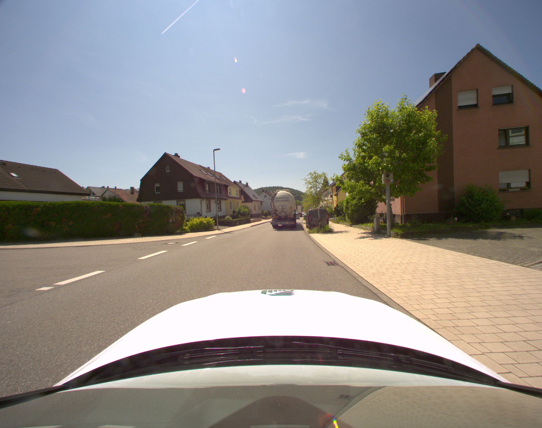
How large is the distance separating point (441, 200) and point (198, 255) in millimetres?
15392

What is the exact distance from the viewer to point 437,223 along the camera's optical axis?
1225 cm

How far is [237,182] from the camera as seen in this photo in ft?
174

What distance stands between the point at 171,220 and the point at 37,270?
1009cm

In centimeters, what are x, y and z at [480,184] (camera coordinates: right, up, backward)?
(1338, 181, -1323)

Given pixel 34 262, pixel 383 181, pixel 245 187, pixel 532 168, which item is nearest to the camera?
pixel 34 262

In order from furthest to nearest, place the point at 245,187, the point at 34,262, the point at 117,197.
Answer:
the point at 245,187 > the point at 117,197 > the point at 34,262

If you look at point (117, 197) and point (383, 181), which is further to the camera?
point (117, 197)

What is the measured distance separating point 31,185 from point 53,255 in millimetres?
24522

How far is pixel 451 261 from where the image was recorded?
5391 mm

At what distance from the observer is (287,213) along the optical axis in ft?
63.5

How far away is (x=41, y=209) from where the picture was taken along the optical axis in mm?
11777

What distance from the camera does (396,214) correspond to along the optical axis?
1521 centimetres

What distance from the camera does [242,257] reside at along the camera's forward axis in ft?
23.6

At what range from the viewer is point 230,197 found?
3631 cm

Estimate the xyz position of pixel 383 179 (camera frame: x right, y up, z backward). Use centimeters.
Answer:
(553, 167, -1032)

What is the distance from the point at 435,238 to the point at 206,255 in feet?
32.4

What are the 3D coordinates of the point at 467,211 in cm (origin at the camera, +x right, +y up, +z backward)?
(1161, 9, -1219)

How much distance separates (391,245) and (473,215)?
817 centimetres

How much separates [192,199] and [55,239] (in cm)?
1504

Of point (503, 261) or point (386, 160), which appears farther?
point (386, 160)

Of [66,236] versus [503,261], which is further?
[66,236]

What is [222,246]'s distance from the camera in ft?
33.0
